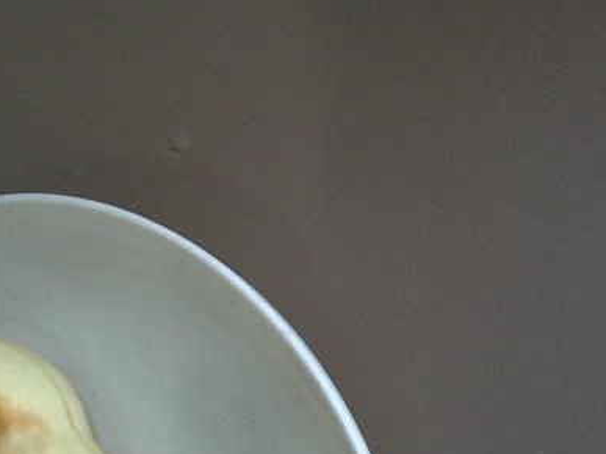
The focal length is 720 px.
Assess if point (144, 16) is at a larger distance from the camera than point (246, 432). Answer: yes
What distance is there between point (246, 432) and point (385, 49)? Answer: That's roughly 10.8 centimetres.
Which sits in front relative to the camera, point (180, 163) or point (307, 373)? Answer: Point (307, 373) is closer to the camera.
Compute the depth of point (99, 262) in camera coordinates. Answer: 18.4 centimetres, roughly.
If I'm looking through this camera, how far away is point (385, 49)? Answer: Roughly 19.9 centimetres.
If you stretched a string from point (180, 163) straight to point (307, 373), how long would it be? Answer: Approximately 8.0 centimetres.
Where along the depth axis is point (310, 135), counting from the camera? Answer: That's 20.4 centimetres.
Please compute the straight-line distance between point (144, 16) and point (310, 135). Answer: My estimate is 6.5 centimetres.
